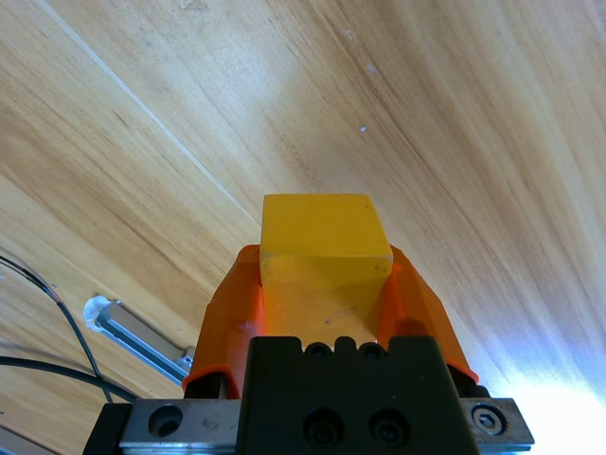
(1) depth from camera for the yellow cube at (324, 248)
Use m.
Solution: 0.117
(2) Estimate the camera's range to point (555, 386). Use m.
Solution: 0.307
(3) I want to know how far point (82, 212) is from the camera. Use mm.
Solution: 217
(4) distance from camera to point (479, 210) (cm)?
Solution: 22.1
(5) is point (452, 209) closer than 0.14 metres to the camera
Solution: No.
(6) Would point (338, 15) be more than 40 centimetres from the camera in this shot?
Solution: No.
